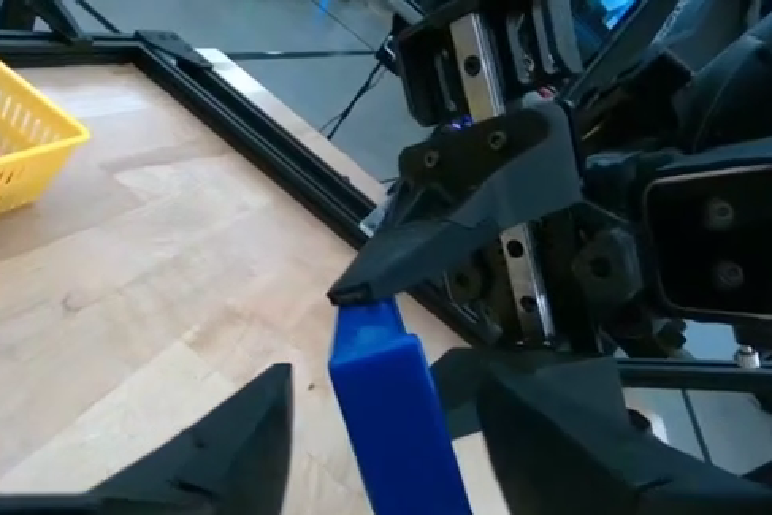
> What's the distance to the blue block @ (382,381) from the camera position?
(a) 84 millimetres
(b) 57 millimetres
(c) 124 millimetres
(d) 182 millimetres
a
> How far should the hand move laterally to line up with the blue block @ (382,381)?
left 2 millimetres
